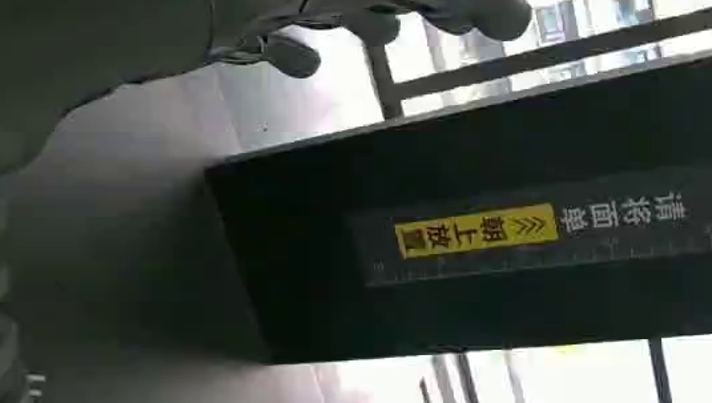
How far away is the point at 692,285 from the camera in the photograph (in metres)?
0.294

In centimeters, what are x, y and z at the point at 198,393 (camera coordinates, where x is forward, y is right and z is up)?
(33.7, -8.9, -10.9)

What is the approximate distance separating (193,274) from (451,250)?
156 millimetres

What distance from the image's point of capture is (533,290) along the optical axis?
32.8cm

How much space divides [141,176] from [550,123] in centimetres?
22.5

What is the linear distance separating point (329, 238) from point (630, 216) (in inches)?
7.05

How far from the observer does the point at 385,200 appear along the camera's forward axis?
1.137ft

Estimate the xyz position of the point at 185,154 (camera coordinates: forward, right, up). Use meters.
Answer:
(0.364, -0.106, 0.030)

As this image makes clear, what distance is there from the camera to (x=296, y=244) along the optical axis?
1.240 ft

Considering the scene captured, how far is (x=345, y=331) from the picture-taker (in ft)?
1.258

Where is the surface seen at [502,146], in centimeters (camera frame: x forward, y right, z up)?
(31.3, 8.2, 3.1)

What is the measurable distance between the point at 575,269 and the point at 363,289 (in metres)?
0.131

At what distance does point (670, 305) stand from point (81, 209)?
12.02 inches

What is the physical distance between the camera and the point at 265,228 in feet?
1.258

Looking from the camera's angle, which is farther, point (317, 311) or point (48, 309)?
point (317, 311)

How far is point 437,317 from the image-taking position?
0.355 metres

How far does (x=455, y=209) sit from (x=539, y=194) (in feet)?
0.160

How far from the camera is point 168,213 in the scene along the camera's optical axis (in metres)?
0.339

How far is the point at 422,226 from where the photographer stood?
1.122 feet
